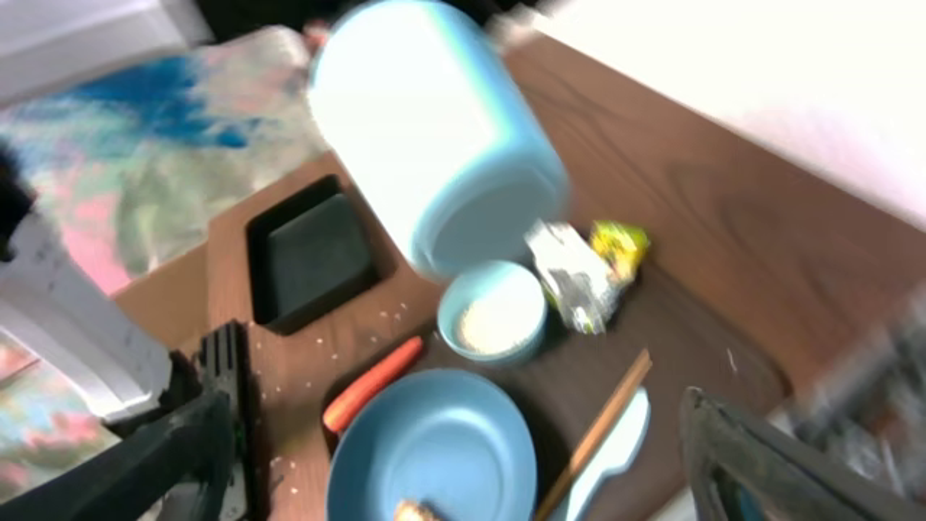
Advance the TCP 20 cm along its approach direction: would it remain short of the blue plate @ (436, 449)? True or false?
true
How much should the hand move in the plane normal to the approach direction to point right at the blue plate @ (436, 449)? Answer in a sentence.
Move 2.4 cm to the left and 30.2 cm down.
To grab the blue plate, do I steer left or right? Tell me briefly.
Looks like left.
